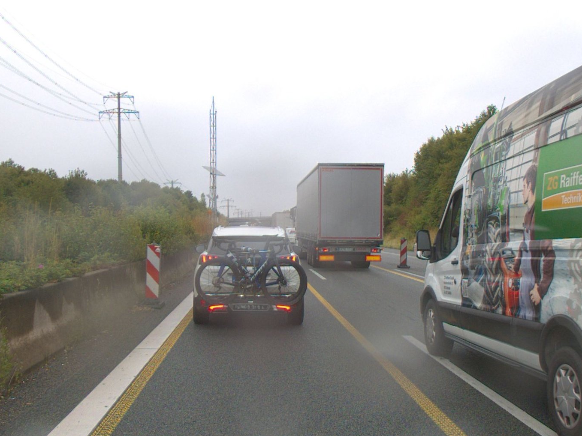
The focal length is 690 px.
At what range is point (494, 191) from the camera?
6.74 m

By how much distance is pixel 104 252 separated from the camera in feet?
44.0

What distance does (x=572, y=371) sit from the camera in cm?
521

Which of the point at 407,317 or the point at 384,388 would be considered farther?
the point at 407,317

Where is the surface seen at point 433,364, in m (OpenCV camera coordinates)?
(1.65, 1.62, 8.02)

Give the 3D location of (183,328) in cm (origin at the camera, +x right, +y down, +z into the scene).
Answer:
(-168, 164, 1069)

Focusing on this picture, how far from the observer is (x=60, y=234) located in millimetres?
12675

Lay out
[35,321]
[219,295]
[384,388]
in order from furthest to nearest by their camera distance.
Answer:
[219,295], [35,321], [384,388]

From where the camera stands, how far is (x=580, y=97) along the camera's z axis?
514cm

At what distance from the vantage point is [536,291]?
573 cm

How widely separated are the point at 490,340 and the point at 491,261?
780mm

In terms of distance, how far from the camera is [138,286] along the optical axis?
45.4 ft

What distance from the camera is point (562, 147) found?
5.41m

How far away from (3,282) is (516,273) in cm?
529

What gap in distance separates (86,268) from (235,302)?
10.5 feet

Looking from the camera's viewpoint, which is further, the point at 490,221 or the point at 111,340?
the point at 111,340

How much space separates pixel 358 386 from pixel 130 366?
8.38 feet

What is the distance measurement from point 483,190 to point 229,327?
14.3 feet

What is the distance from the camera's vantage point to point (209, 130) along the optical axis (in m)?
60.7

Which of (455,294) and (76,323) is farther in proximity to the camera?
(76,323)

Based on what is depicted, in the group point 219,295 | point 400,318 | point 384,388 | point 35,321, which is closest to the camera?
point 384,388

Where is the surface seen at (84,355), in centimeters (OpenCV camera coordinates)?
(-252, 160, 836)

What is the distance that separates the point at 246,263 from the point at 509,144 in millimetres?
4930
